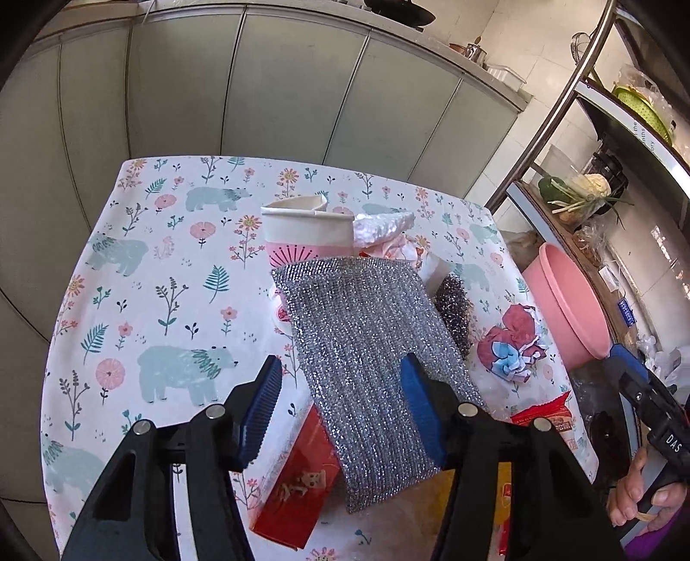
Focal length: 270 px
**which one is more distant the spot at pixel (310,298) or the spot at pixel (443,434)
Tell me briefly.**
It would be the spot at pixel (310,298).

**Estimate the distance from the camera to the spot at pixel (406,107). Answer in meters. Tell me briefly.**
Maybe 0.79 metres.

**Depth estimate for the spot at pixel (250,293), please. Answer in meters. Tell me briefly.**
0.18 metres.

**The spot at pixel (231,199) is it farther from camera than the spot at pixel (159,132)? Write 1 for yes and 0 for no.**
0

